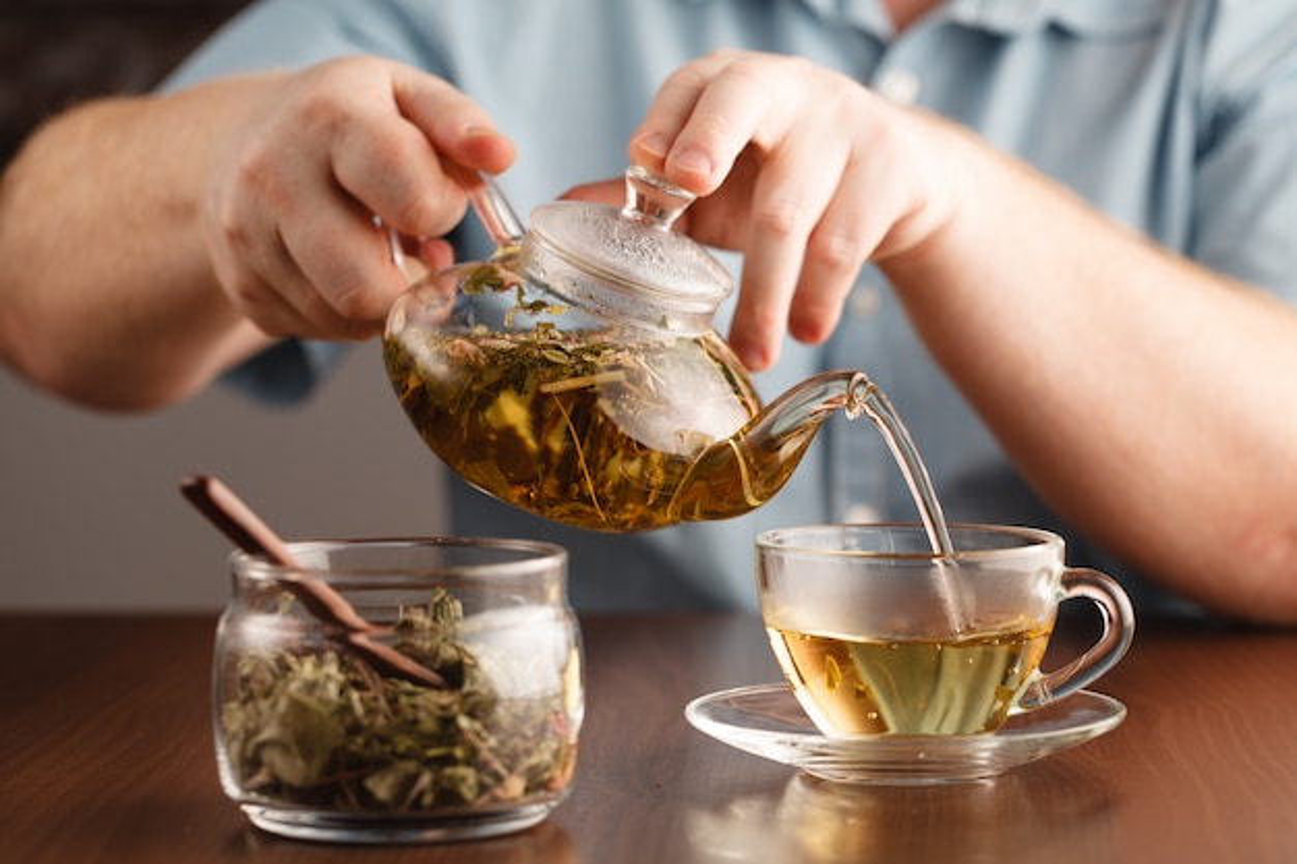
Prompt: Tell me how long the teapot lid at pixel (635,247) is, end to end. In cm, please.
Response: It's about 6.8 centimetres long.

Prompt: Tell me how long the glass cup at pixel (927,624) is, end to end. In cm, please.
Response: It's about 11.5 centimetres long.

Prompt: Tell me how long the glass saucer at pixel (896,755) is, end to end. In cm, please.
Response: It's about 13.3 centimetres long.

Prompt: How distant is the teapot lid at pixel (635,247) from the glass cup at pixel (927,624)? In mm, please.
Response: Looks like 153 millimetres.

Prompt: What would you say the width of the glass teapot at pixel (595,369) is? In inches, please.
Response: Close to 5.3 inches.

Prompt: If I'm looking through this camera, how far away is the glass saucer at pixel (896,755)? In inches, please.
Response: 32.8 inches from the camera.

